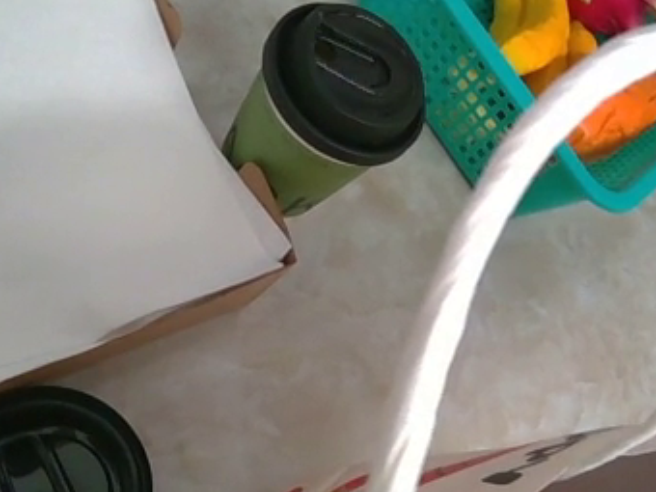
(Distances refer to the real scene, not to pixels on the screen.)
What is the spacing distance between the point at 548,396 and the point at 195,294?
27.1 centimetres

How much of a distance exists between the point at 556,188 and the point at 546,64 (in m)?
0.12

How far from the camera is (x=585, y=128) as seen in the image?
51.6cm

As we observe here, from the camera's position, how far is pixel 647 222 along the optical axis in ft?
2.09

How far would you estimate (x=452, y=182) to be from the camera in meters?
0.54

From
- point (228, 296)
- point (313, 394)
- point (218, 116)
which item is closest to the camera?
point (228, 296)

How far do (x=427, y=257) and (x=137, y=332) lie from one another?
221mm

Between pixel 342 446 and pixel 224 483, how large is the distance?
0.236 feet

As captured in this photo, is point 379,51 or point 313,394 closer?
point 379,51

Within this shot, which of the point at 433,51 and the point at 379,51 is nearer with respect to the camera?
the point at 379,51

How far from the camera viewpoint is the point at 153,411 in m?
0.38

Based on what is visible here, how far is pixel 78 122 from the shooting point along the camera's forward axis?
0.37 meters

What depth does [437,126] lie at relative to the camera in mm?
542

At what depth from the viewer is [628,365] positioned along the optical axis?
0.56 meters

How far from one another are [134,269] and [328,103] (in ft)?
0.39

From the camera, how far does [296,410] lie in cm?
41.5

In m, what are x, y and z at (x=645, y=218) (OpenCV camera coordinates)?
(0.271, -0.023, 0.639)

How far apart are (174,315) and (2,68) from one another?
143mm

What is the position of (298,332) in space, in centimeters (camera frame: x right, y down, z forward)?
(-1.7, 5.0, 43.5)

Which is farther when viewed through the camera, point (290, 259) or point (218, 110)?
point (218, 110)

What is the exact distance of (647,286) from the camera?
0.60 meters

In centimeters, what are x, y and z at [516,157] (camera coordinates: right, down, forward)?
(1.7, -0.8, 6.8)

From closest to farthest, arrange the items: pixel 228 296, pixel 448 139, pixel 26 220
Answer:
pixel 26 220 → pixel 228 296 → pixel 448 139
